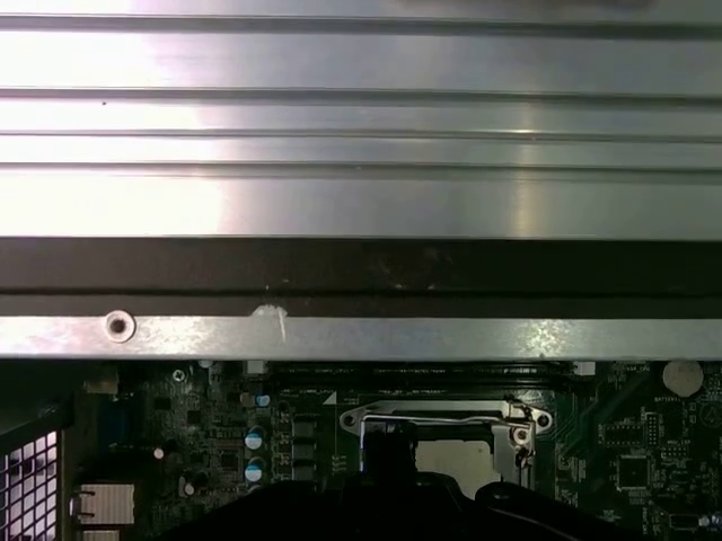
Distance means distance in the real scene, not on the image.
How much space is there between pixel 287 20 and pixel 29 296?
216mm

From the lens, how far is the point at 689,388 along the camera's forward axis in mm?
214

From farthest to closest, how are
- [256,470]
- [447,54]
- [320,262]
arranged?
[447,54]
[256,470]
[320,262]

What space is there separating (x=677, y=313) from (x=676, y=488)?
8.27 inches

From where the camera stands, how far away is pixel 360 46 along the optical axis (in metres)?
0.233

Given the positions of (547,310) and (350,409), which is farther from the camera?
(350,409)

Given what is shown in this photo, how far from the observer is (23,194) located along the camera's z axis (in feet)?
0.763

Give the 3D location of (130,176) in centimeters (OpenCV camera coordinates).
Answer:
(-12.3, -5.4, 23.9)

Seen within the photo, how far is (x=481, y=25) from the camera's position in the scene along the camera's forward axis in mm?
232

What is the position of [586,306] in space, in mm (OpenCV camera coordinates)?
(34, 4, 68)

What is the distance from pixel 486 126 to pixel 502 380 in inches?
5.21

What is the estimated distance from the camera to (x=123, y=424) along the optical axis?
211 mm

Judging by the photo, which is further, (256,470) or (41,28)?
(41,28)

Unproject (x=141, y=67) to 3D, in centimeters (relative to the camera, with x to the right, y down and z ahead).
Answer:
(-11.5, -11.1, 23.3)

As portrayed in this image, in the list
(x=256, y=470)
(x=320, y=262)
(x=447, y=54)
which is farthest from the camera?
(x=447, y=54)

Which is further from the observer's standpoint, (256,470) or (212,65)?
(212,65)

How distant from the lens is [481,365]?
216mm

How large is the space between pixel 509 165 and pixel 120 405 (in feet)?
0.764

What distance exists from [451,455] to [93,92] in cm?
26.0

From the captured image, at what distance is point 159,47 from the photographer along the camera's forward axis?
23.3 cm

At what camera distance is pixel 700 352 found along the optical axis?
0.069m

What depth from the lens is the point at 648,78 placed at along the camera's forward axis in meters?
0.234

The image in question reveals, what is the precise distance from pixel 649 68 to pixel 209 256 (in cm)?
26.5
